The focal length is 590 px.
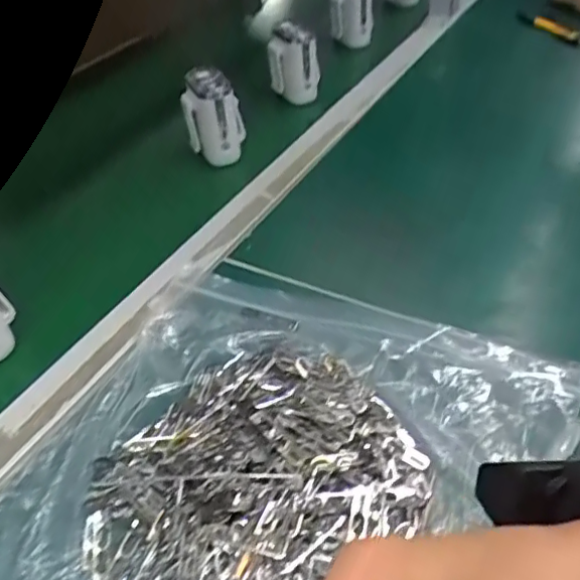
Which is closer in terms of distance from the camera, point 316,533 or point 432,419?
point 316,533

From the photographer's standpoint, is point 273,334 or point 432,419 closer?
point 432,419

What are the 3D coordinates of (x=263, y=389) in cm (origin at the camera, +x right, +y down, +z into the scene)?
(-1.7, 6.4, 38.0)

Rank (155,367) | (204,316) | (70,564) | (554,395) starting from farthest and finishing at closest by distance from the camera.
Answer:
1. (204,316)
2. (155,367)
3. (554,395)
4. (70,564)

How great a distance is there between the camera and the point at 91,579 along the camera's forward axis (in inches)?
12.05

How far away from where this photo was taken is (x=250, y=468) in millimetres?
336

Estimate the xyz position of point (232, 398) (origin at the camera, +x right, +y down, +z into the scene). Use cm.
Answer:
(-3.7, 6.9, 37.6)

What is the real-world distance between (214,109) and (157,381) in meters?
0.32

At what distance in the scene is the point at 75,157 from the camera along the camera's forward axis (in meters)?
1.30

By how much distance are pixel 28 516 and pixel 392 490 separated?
0.20m

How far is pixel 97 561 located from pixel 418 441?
19.0 centimetres

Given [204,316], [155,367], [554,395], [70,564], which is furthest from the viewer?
[204,316]

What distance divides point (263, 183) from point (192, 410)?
0.27 m

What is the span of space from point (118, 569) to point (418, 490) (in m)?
0.17

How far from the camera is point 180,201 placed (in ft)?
2.46

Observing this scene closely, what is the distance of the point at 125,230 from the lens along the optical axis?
80.3cm

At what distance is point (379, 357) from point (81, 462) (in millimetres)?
199

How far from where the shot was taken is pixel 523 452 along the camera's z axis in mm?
343

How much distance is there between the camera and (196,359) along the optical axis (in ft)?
1.31

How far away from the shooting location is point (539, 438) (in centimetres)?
34.5

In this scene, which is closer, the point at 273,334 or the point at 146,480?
the point at 146,480

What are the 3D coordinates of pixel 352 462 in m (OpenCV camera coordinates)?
(0.036, 0.100, 0.339)

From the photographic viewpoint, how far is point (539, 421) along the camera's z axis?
13.76 inches
